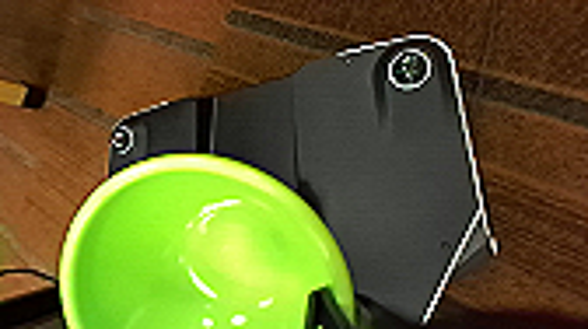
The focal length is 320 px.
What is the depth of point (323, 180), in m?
0.46
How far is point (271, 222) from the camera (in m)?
0.16
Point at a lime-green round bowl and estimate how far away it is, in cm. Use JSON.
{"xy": [201, 250], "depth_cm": 16.5}
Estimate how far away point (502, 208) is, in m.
0.60
